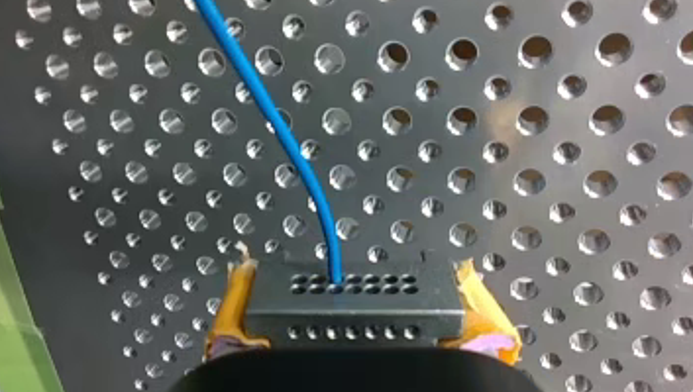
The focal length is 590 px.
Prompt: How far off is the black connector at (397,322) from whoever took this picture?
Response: around 11.0 cm

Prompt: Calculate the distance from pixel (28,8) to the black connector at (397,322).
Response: around 17.2 cm

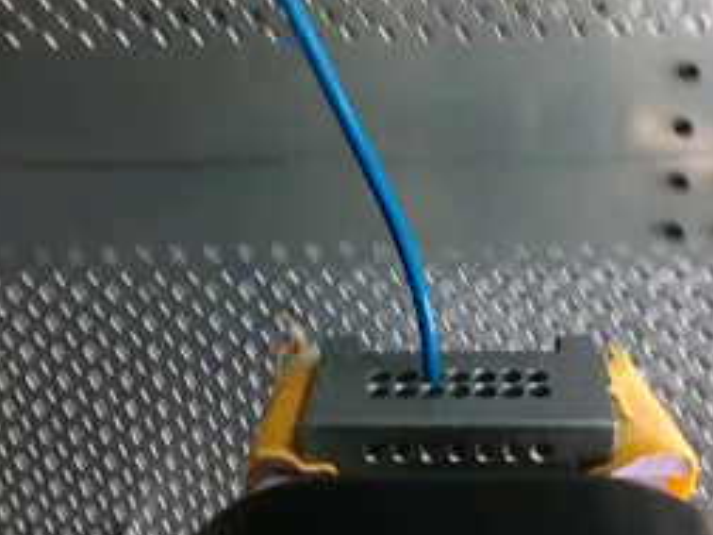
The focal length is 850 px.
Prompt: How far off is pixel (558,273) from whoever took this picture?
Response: around 48.3 cm

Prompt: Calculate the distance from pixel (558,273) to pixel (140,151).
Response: around 24.6 cm

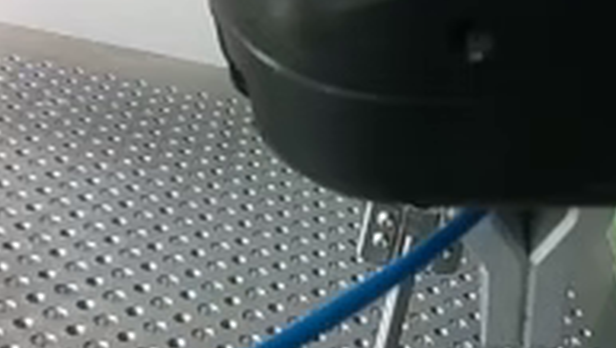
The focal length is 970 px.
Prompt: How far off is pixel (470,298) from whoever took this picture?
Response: around 49.5 cm

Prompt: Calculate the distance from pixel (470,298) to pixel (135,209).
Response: around 18.0 cm

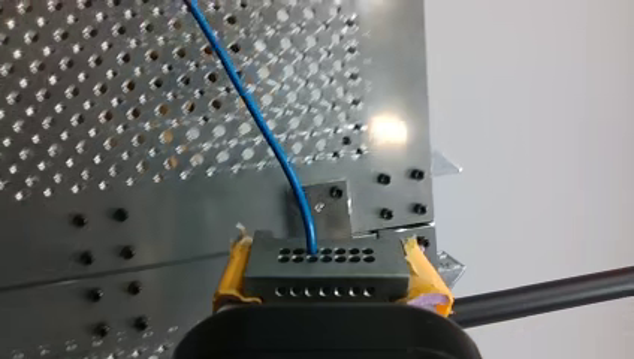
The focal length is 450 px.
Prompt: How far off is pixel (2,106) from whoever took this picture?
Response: around 32.5 cm

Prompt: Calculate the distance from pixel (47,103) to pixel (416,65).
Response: around 28.2 cm

